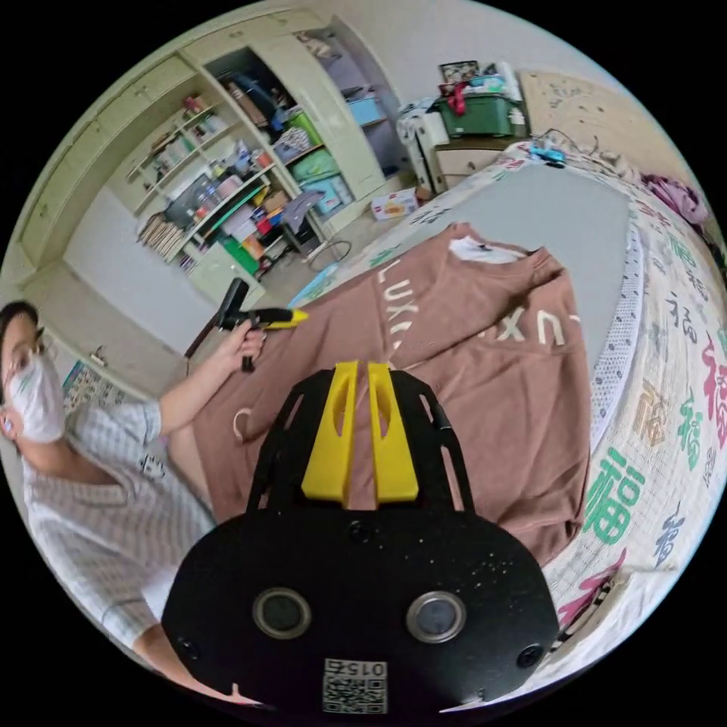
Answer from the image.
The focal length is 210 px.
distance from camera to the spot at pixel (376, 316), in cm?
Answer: 41.7 cm
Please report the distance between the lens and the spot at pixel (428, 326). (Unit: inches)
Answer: 13.8 in
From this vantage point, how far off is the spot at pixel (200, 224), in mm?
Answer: 1362 mm
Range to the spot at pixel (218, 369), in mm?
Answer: 466 mm
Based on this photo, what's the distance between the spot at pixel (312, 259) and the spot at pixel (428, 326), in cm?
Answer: 206.8 cm
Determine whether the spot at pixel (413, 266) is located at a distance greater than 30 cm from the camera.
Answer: Yes
